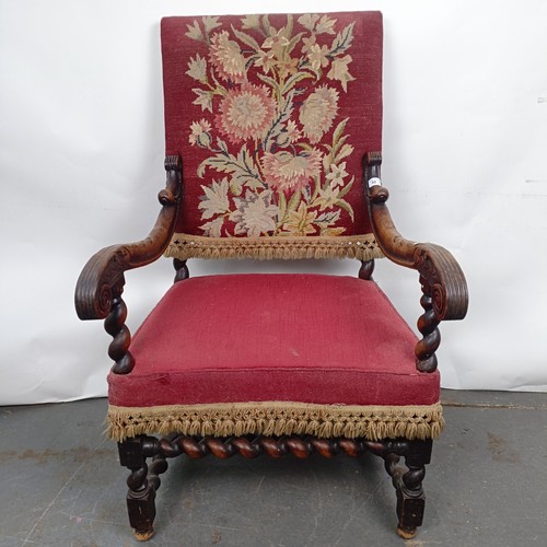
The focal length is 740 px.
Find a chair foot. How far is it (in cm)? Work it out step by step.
Position in the image: (141, 483)
Endpoints: (141, 435), (143, 540)
Apparent span = sqrt((143 - 141)**2 + (540 - 435)**2) = 105 px
Real span ~ 21.4 cm
Depth = focal length * real span / apparent span = 740 * 21.4 / 105 = 150.8 cm
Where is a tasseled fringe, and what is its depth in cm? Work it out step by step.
Position in the image: (277, 421)
Endpoints: (106, 418), (441, 421)
Apparent span = sqrt((441 - 106)**2 + (421 - 418)**2) = 335 px
Real span ~ 63.8 cm
Depth = focal length * real span / apparent span = 740 * 63.8 / 335 = 140.9 cm
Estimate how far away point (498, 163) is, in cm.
185.8
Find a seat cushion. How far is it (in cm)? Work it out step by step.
Position in the image: (272, 350)
Endpoints: (108, 376), (414, 344)
Apparent span = sqrt((414 - 108)**2 + (376 - 344)**2) = 308 px
Real span ~ 58.3 cm
Depth = focal length * real span / apparent span = 740 * 58.3 / 308 = 140.1 cm
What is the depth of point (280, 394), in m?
1.397
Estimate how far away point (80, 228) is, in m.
1.928
